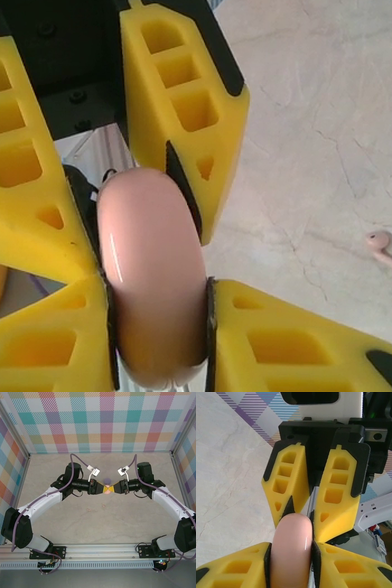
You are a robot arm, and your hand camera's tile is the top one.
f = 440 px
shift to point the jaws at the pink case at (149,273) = left: 0.002 meters / up: 0.015 meters
